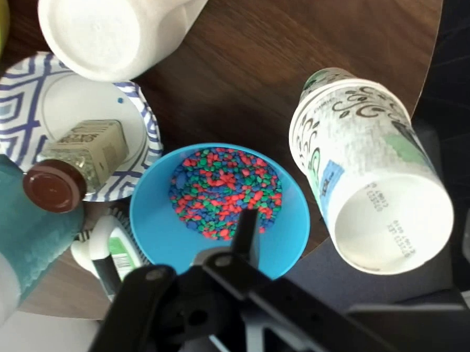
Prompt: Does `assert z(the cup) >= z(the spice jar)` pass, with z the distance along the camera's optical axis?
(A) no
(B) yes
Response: (A) no

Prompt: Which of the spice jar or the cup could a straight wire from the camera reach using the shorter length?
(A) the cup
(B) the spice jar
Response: (A) the cup

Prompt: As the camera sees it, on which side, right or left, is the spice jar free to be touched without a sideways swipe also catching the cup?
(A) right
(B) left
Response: (B) left

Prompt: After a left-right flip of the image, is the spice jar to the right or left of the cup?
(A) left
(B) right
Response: (B) right

